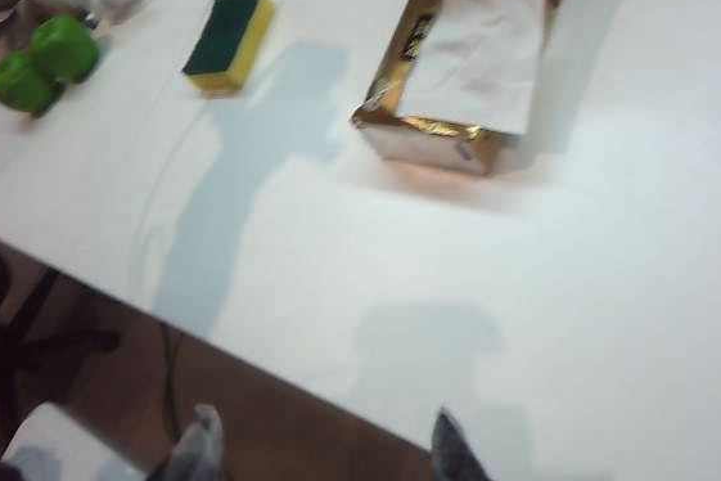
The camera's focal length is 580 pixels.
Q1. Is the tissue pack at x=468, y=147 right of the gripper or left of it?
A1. right

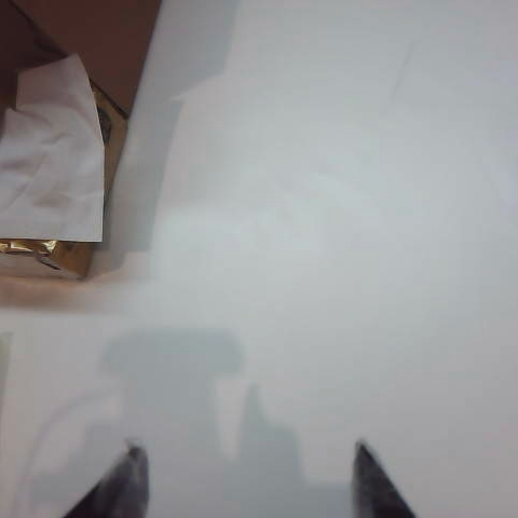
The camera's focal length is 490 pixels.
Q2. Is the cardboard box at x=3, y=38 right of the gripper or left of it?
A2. left

